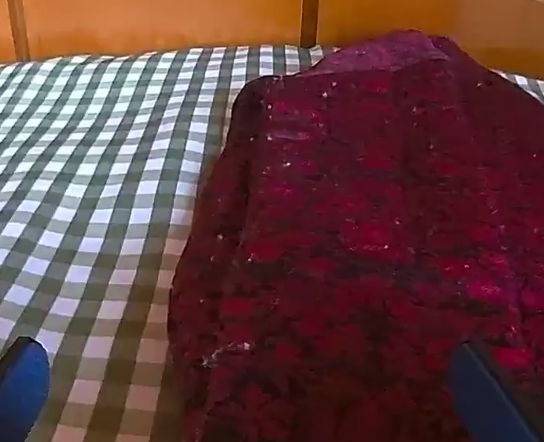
The depth of point (523, 156) is 12.8 inches.
Straight-line distance, point (55, 296) to point (303, 3): 16.3 inches.
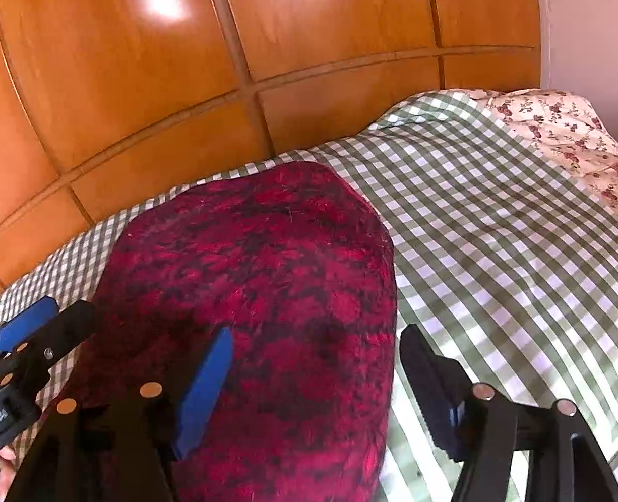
The depth of point (566, 363) is 7.6 inches.
Straight-line distance, point (364, 40) to point (292, 86): 6.6 inches.
